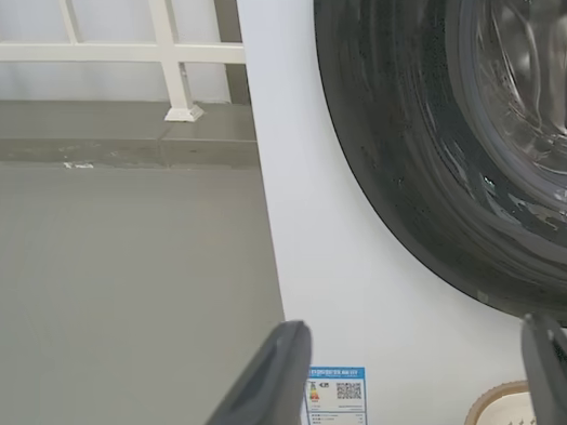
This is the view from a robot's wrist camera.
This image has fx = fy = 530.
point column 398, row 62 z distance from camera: 0.357m.
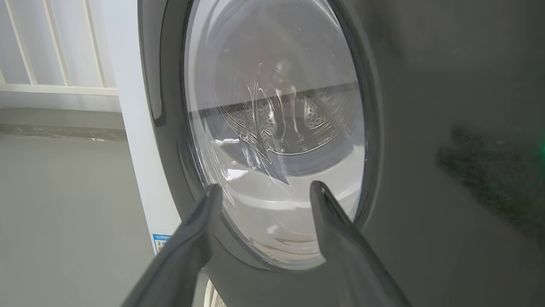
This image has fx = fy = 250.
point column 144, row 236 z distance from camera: 0.695m.
